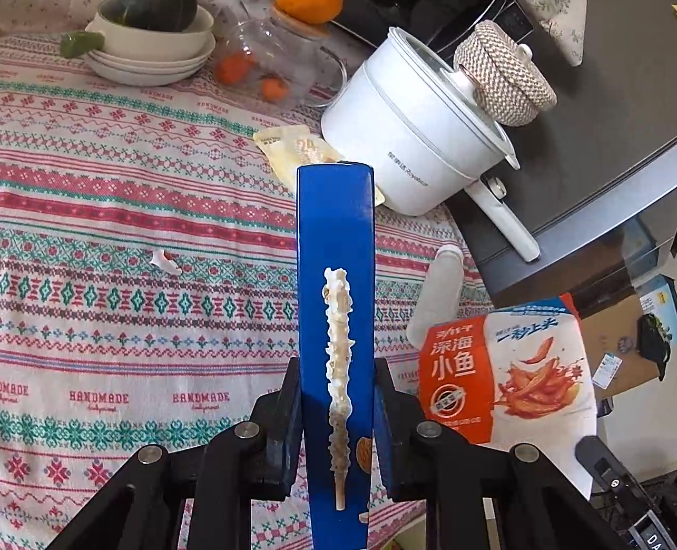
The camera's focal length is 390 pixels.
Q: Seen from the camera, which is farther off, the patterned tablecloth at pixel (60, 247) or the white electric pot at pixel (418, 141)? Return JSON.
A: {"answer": "white electric pot"}
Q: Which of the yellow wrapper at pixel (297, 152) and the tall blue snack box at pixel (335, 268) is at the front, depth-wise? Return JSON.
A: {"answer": "tall blue snack box"}
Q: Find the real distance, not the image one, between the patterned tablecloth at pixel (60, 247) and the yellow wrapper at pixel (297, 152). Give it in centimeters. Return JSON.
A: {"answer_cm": 27.6}
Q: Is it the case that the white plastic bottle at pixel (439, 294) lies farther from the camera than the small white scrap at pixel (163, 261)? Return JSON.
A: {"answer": true}
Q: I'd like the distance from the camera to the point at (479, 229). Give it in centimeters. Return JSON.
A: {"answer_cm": 66.1}
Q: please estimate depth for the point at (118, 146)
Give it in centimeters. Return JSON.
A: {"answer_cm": 24.1}
